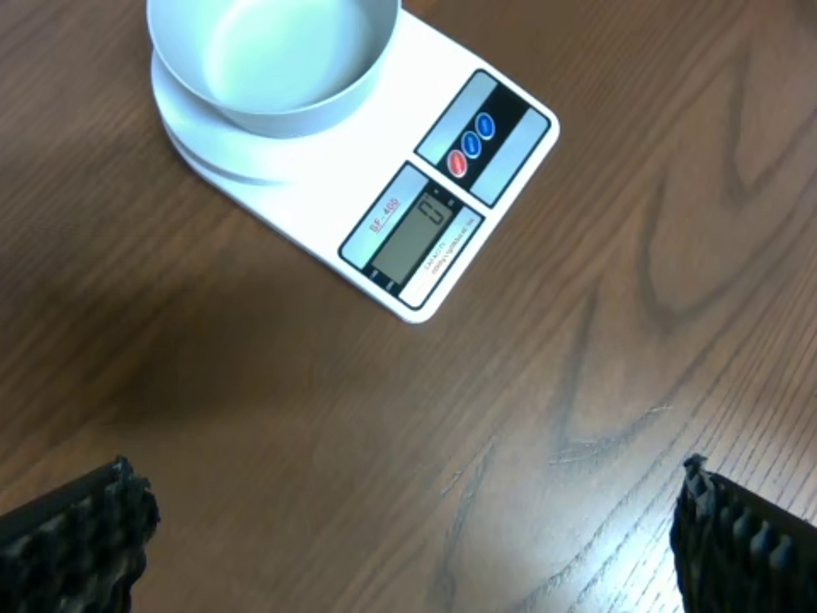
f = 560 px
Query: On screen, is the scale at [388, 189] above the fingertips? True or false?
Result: true
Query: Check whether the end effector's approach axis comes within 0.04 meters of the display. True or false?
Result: true
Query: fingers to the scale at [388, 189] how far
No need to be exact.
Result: 0.23 meters
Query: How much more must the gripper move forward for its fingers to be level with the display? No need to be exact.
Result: 0.23 meters
